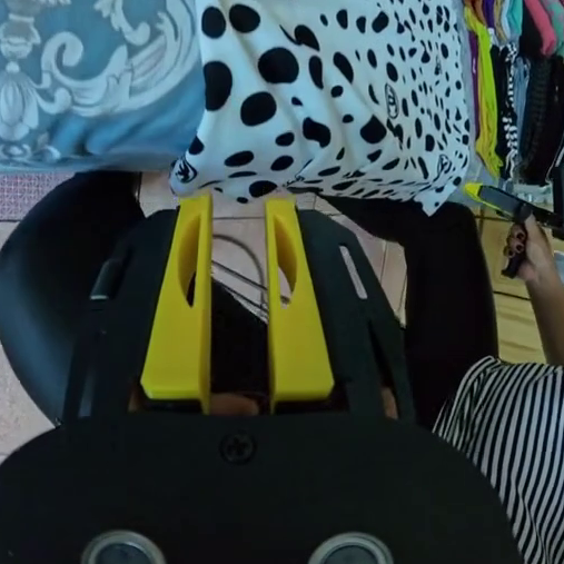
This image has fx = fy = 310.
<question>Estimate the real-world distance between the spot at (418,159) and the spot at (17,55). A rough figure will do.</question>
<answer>Best guess: 0.62 m.</answer>
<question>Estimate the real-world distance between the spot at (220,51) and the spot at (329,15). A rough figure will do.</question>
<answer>Best guess: 0.21 m.</answer>
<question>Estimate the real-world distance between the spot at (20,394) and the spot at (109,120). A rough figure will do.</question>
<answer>Best guess: 1.10 m.</answer>
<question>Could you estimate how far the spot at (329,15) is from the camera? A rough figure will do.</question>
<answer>I'd say 0.29 m.</answer>
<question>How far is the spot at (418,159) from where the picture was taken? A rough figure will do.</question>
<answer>0.54 m, roughly.</answer>
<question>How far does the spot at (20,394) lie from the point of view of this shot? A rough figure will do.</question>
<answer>It's roughly 0.80 m from the lens.</answer>
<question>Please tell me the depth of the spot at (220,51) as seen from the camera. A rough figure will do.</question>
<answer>It's roughly 0.20 m from the lens.</answer>
